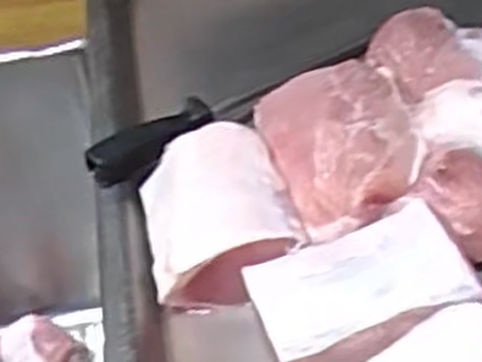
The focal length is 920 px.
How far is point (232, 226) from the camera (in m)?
0.708
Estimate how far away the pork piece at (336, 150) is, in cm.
77.2
